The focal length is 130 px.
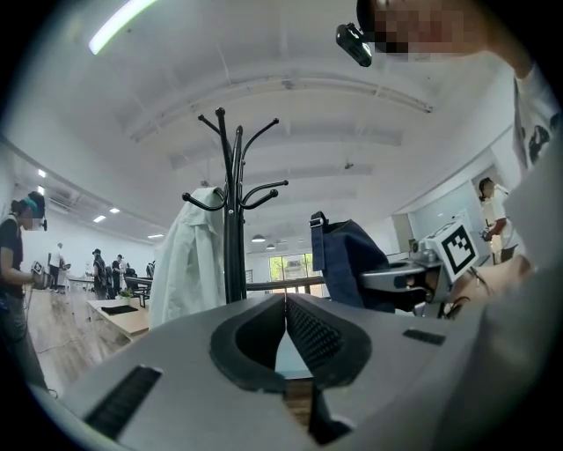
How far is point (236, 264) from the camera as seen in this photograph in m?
0.33

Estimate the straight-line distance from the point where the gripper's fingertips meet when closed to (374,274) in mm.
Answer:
159

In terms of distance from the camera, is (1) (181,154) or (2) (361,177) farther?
(2) (361,177)

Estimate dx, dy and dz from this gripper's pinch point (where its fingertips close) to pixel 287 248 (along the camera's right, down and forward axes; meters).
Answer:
(0.209, 1.033, 5.873)

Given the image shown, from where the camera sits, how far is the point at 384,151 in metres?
2.74

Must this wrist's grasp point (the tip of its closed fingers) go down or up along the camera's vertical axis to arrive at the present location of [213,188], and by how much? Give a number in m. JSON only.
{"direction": "up", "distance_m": 0.185}

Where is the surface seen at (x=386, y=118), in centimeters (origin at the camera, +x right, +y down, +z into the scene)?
(216.0, -221.3, 188.1)

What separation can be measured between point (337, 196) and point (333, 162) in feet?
5.22

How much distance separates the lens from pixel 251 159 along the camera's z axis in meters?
3.04

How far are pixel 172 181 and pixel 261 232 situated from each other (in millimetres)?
3876

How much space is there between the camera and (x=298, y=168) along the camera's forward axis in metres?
3.50

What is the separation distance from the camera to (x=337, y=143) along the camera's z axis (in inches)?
104.22

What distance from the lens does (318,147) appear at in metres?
2.79

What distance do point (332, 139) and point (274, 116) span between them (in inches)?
53.74

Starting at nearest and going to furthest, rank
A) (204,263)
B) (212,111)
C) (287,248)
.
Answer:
1. (204,263)
2. (212,111)
3. (287,248)

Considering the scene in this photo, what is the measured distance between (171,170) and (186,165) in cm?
45.1

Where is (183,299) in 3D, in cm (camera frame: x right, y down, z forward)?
(-31.1, 23.6, 32.8)

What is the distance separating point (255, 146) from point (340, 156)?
2.13 metres

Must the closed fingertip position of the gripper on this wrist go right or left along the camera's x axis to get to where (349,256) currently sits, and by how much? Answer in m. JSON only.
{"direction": "right", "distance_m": 0.102}

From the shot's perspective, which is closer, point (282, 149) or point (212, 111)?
point (212, 111)

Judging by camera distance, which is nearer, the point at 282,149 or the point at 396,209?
the point at 282,149

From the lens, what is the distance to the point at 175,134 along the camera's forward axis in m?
1.86

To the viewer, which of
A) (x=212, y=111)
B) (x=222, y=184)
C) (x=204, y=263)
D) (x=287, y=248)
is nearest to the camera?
(x=204, y=263)

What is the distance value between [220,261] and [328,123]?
3.01 metres

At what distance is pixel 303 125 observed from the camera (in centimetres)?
224.8

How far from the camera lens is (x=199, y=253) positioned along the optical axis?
1.189 feet

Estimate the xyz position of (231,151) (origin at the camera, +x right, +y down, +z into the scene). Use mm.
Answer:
(-186, -271, 434)
